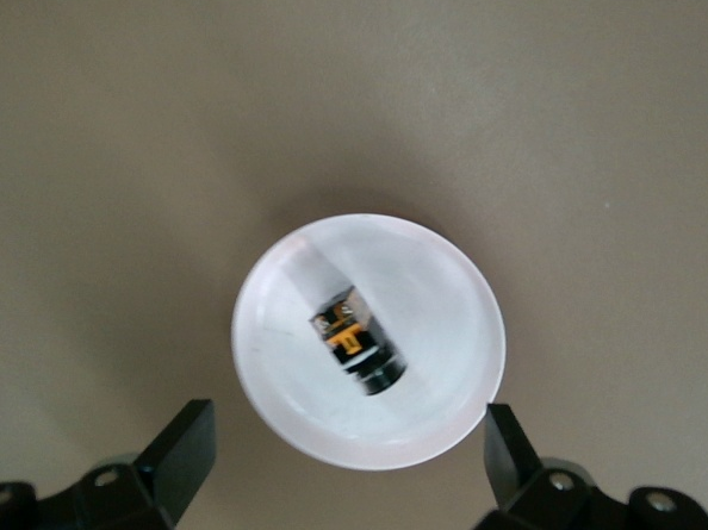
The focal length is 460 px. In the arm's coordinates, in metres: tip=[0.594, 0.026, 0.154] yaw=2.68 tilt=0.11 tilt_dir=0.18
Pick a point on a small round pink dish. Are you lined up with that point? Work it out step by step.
Small round pink dish: pixel (285, 400)
Spot straight below the gripper: (386, 294)
Offset right in the image: about -0.072 m
Offset up in the image: about -0.077 m
Image right, in the arm's axes = (cos(yaw), sin(yaw)) = (cos(2.68), sin(2.68)) = (-0.895, 0.445)
Image up, in the arm's axes = (-sin(yaw), cos(yaw)) = (-0.445, -0.895)
Move = offset right * image right + offset up * image up = -0.072 * (-0.895, 0.445) + (-0.077) * (-0.445, -0.895) = (0.099, 0.037) m
Target = tip + move = (0.594, 0.026) + (0.099, 0.037) = (0.693, 0.063) m
Distance to move = sqrt(0.099^2 + 0.037^2) = 0.106 m
Lined up (within 0.02 m)? 0.106 >= 0.02, so no
